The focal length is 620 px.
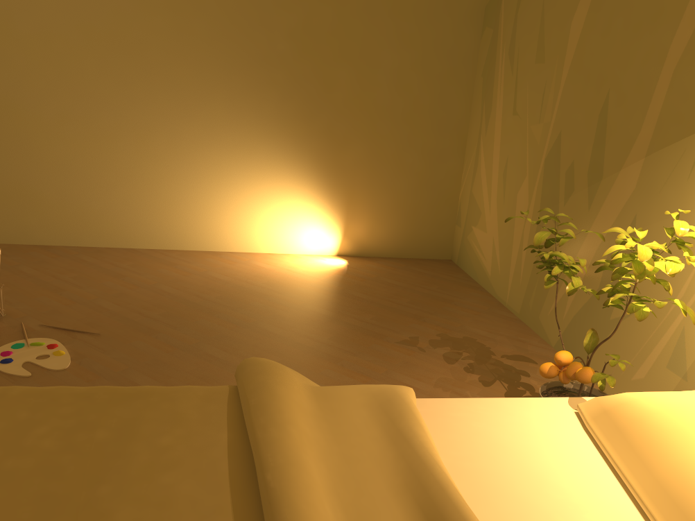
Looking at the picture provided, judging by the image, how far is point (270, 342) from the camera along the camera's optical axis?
2.94 metres

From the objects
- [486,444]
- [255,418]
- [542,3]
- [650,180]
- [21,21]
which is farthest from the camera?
[21,21]

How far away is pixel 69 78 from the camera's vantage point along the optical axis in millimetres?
3899

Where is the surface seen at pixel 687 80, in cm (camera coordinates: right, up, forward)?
(127, 67, 230)

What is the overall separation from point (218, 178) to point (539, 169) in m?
2.13

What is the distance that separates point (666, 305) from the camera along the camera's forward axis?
2.36m

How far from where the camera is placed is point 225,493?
1201mm

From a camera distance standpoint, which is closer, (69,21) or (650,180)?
(650,180)

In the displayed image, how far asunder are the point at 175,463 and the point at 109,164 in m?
3.24

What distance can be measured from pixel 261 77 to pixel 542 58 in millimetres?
1793

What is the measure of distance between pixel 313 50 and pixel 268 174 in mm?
882

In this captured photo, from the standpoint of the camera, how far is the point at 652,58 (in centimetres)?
249

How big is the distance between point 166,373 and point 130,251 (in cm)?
187

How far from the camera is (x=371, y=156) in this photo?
437 cm

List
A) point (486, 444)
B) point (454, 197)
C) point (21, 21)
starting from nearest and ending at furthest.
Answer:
point (486, 444), point (21, 21), point (454, 197)

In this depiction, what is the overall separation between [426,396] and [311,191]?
2.18m

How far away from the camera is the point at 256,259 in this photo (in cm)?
427

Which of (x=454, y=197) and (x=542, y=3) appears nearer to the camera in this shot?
(x=542, y=3)

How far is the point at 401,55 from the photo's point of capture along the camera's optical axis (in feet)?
13.8

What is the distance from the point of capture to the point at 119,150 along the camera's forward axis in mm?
4070

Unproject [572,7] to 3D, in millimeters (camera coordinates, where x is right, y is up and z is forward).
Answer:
(1134, 1272, 3104)

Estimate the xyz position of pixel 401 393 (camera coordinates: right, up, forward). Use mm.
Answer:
(141, -346, 1597)

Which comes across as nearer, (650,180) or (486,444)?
(486,444)
